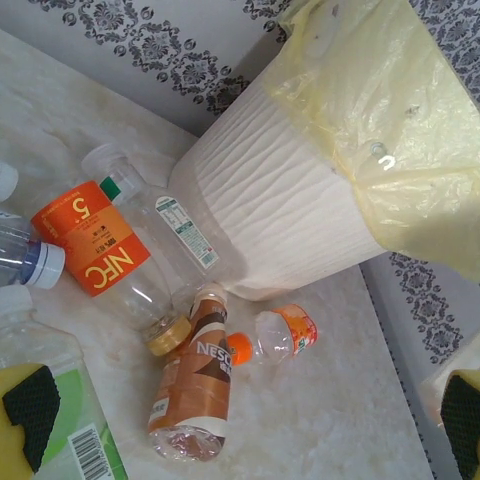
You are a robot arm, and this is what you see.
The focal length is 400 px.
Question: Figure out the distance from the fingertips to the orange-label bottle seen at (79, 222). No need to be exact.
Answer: Around 24 cm

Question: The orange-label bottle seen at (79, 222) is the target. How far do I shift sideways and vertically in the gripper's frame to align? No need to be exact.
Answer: Left 12 cm; down 4 cm

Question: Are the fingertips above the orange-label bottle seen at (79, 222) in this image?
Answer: No

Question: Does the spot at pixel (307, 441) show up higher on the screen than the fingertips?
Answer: No

